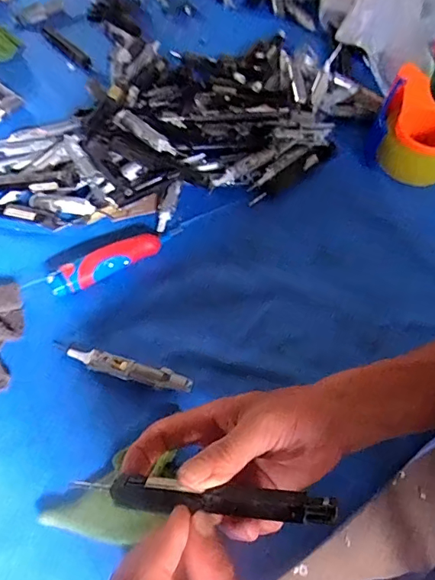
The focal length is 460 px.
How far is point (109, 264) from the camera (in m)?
0.496
